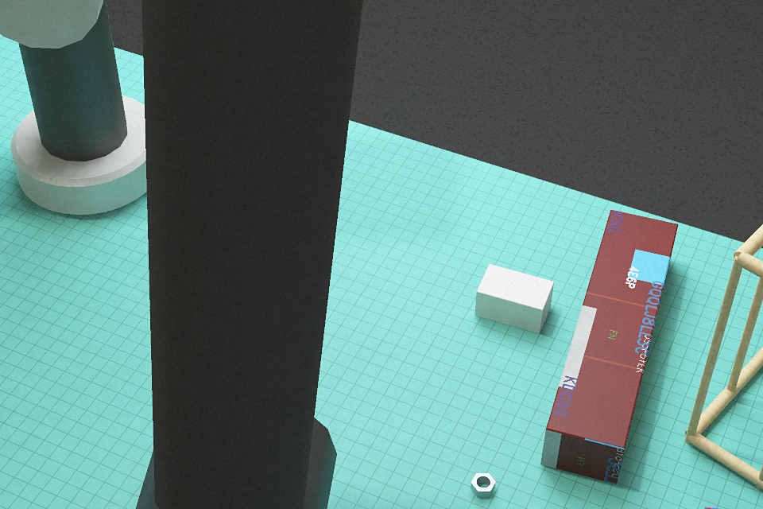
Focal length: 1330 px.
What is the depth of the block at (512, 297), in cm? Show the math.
True span ~ 4.9 cm
Edge pixels: (478, 288), (549, 308)
Span in pixels = sqrt((549 - 478)**2 + (308 - 288)**2) = 74 px
Distance from the camera = focal length * true span / span in pixels = 1330 * 4.9 / 74 = 88.1 cm
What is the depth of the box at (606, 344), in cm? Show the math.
True span ~ 4.7 cm
Edge pixels: (573, 336), (647, 354)
Span in pixels = sqrt((647 - 573)**2 + (354 - 336)**2) = 76 px
Distance from the camera = focal length * true span / span in pixels = 1330 * 4.7 / 76 = 82.2 cm
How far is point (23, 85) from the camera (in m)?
1.073
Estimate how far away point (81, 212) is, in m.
0.961
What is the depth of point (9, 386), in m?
0.856
